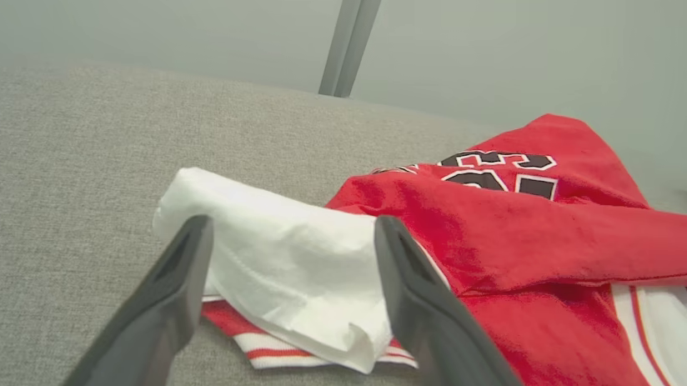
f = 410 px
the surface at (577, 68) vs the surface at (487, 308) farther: the surface at (577, 68)
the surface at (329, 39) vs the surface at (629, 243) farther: the surface at (329, 39)
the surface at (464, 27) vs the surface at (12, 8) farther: the surface at (464, 27)
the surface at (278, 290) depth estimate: 6.7 inches
